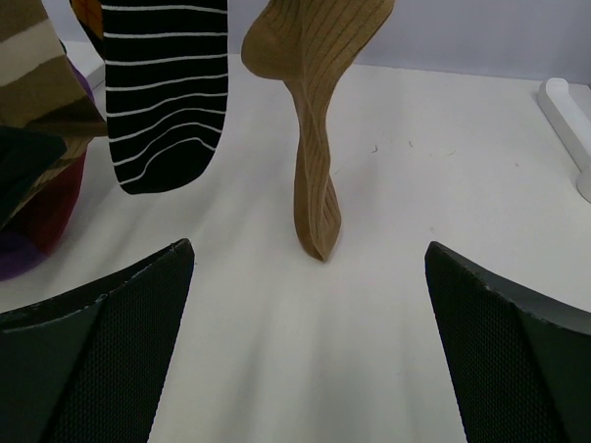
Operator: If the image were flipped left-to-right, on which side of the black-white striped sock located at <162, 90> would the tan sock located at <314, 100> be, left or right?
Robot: Left
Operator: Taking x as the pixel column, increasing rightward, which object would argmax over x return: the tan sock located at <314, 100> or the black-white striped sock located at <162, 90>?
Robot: The tan sock
